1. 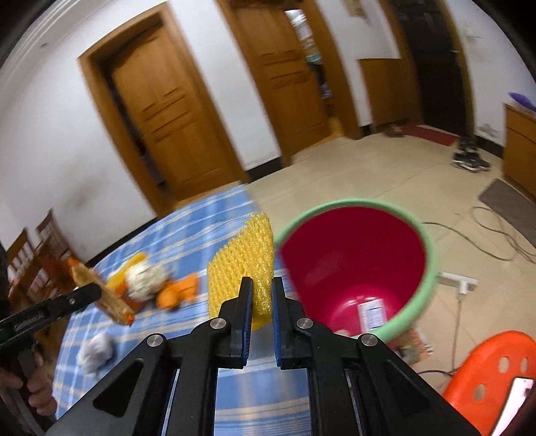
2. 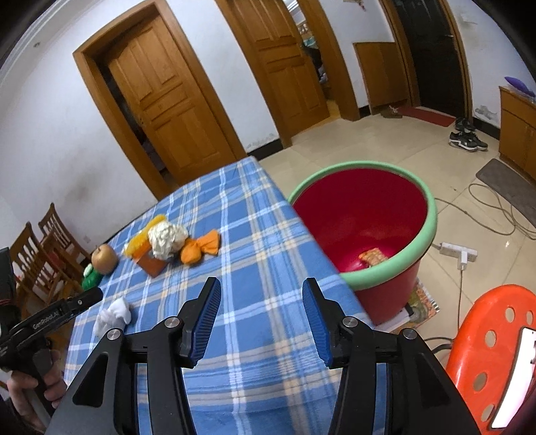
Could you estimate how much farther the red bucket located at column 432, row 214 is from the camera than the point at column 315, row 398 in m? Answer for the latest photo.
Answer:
0.07
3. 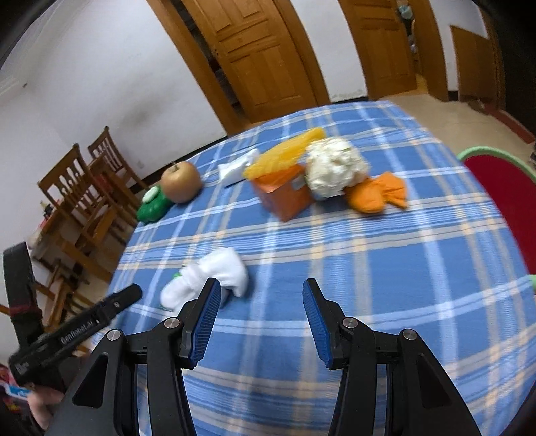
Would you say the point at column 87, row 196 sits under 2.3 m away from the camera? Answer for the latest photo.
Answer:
yep
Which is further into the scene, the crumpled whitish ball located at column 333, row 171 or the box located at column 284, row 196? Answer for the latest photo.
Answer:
box
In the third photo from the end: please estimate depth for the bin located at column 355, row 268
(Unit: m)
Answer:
0.39
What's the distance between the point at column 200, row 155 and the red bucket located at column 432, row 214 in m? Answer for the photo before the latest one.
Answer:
2.16
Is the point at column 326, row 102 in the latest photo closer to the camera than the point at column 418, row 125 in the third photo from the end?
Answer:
yep
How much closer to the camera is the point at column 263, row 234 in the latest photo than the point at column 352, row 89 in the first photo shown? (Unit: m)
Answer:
1.42
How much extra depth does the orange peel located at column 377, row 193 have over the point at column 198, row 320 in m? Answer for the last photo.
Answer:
0.08
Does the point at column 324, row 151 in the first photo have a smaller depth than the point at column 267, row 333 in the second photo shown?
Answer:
nope
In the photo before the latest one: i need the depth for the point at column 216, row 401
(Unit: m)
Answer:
0.13
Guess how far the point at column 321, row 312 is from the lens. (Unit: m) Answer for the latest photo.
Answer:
0.08
